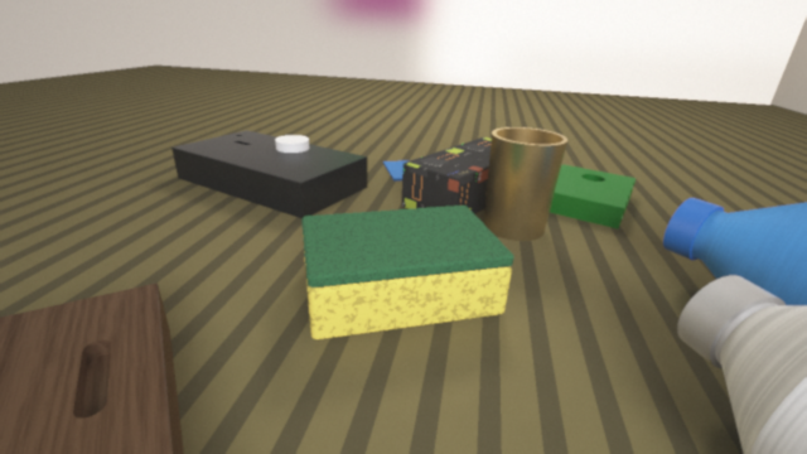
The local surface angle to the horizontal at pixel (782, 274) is 76 degrees.
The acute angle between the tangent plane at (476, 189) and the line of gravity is 0 degrees.
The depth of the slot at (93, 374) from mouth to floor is 0.6 centimeters.
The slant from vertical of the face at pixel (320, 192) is 0 degrees.
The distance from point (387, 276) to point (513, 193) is 11.9 centimeters.
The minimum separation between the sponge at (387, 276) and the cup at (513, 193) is 3.8 centimeters.
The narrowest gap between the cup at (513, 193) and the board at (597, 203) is 2.0 centimeters.
